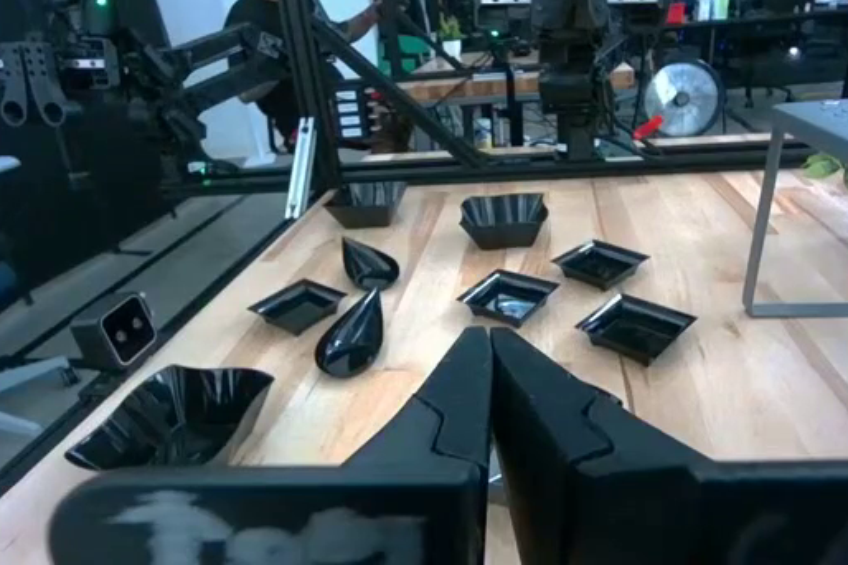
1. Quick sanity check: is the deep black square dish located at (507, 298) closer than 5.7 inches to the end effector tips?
nope
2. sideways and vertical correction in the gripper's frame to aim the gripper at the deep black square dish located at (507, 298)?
1.5 inches to the right / 4.9 inches down
